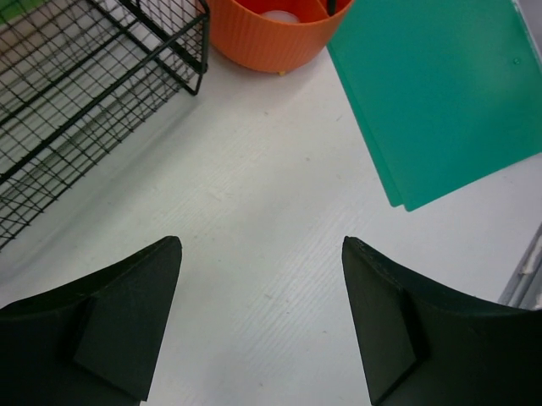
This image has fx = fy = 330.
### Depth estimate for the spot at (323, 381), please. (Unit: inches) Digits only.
12

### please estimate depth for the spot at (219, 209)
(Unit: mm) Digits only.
313

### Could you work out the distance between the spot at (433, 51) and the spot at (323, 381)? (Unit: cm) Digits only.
40

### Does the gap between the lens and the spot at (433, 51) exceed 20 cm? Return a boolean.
true

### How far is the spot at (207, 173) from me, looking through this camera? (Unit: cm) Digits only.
32

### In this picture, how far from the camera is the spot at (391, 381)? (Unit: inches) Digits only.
3

